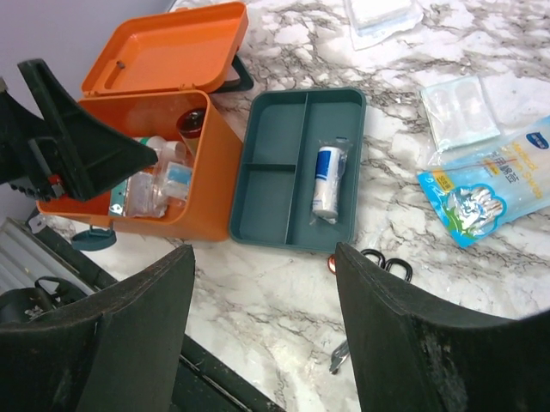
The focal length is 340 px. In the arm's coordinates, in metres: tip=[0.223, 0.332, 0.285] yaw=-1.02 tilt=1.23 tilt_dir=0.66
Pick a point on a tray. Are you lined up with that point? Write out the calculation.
Tray: pixel (290, 122)
Spot straight below the gripper: (342, 299)
Error right in the image ≈ -0.053 m
Error up in the image ≈ 0.243 m
Image right, in the arm's axes = (cos(yaw), sin(yaw)) = (cos(-1.02), sin(-1.02)) = (0.523, -0.852)
Image up, in the arm's axes = (-sin(yaw), cos(yaw)) = (0.852, 0.523)
Move = error right × image right + error up × image up = -0.053 × (0.523, -0.852) + 0.243 × (0.852, 0.523) = (0.179, 0.172) m
New position = tip + move = (0.223, 0.332) + (0.179, 0.172) = (0.402, 0.504) m
Length of the move = √(0.179² + 0.172²) = 0.248 m
Lined up (within 0.02 m)? 0.248 ≥ 0.02, so no
